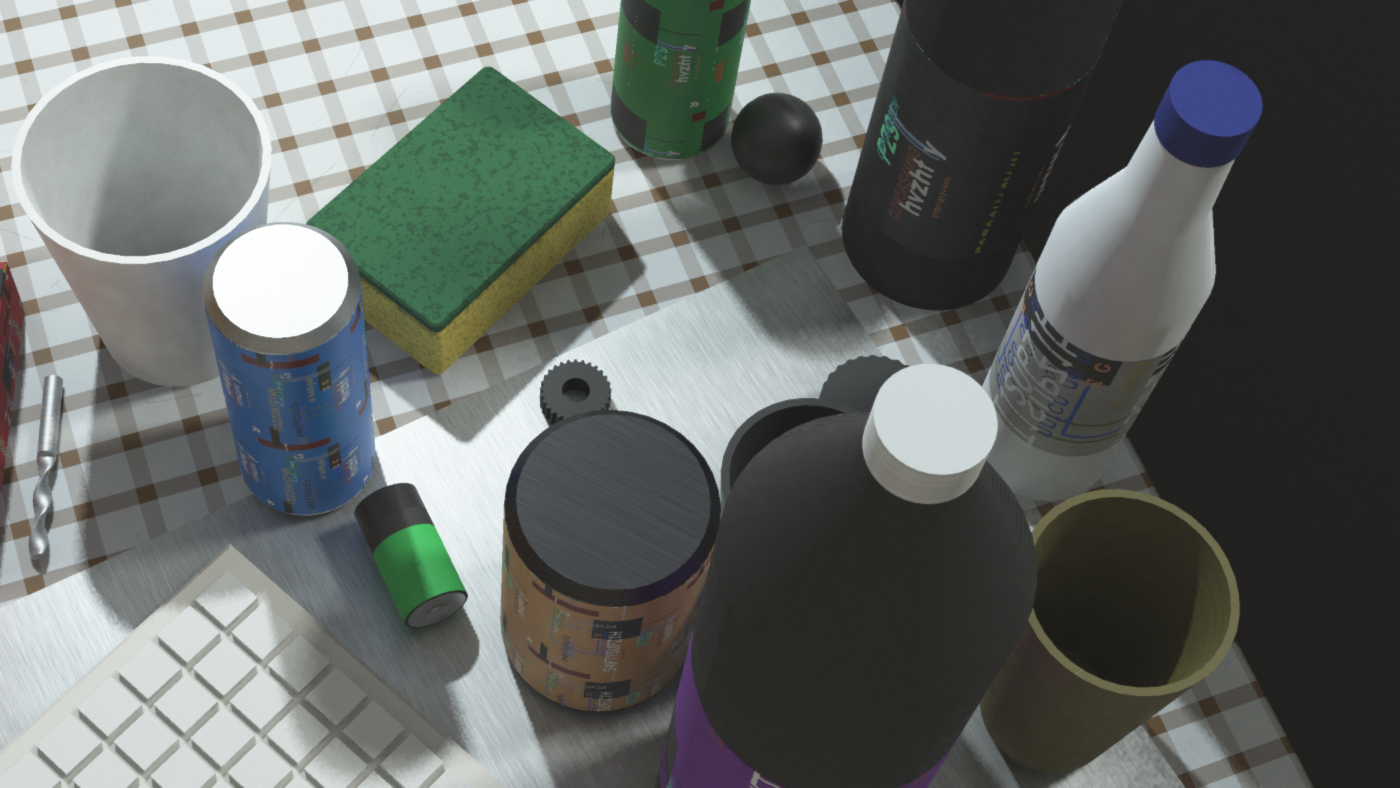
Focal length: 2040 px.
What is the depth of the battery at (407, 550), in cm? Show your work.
Actual span: about 5.5 cm
Endpoints: (378, 489), (441, 619)
Apparent span = sqrt((441 - 378)^2 + (619 - 489)^2) = 144 px
Distance from the camera = focal length * actual span / apparent span = 2040 * 5.5 / 144 = 77.9 cm
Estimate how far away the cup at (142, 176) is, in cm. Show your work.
Actual span: about 10.7 cm
Endpoints: (96, 328), (179, 59)
Apparent span = sqrt((179 - 96)^2 + (328 - 59)^2) = 282 px
Distance from the camera = focal length * actual span / apparent span = 2040 * 10.7 / 282 = 77.4 cm
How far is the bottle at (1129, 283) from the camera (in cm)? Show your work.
Actual span: about 5.8 cm
Endpoints: (1050, 236), (1193, 321)
Apparent span = sqrt((1193 - 1050)^2 + (321 - 236)^2) = 166 px
Distance from the camera = focal length * actual span / apparent span = 2040 * 5.8 / 166 = 71.3 cm
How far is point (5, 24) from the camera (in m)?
0.897
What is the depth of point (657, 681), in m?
0.758
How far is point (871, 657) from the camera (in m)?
0.524
